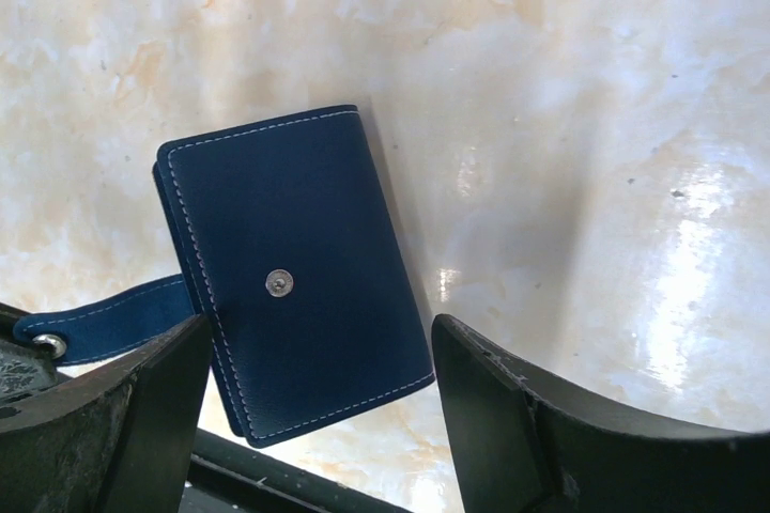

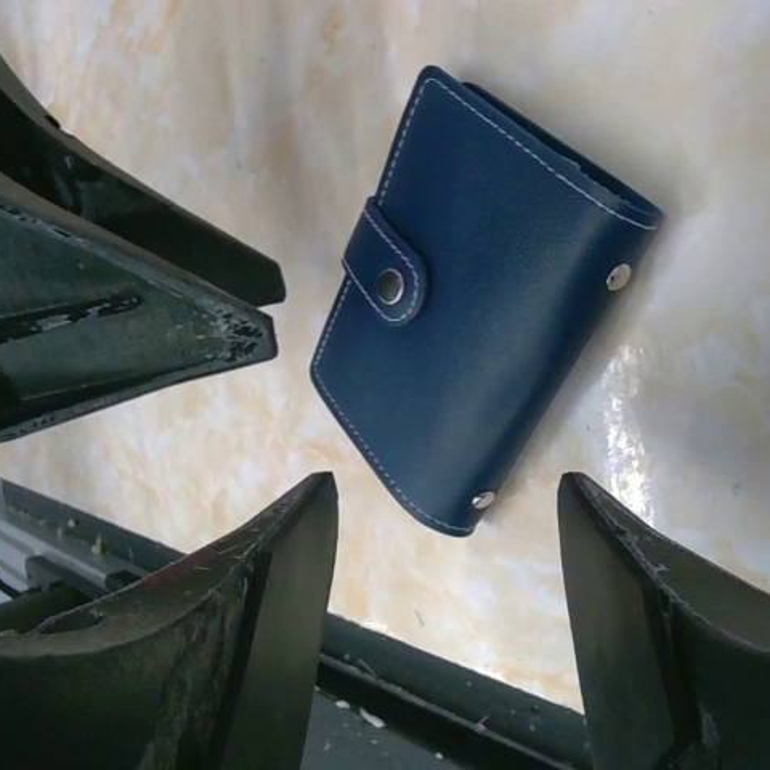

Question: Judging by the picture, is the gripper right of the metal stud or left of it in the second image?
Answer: left

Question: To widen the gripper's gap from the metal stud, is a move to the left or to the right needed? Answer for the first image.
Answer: right

